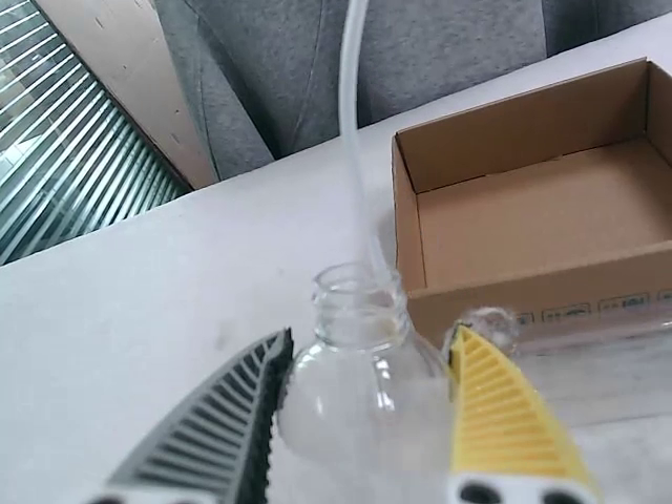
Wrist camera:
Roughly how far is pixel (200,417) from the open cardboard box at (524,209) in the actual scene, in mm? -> 273 millimetres.
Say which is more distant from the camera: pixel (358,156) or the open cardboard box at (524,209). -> Pixel (358,156).
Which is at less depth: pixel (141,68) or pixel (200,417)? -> Pixel (200,417).
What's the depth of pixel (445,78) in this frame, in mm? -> 458 millimetres.
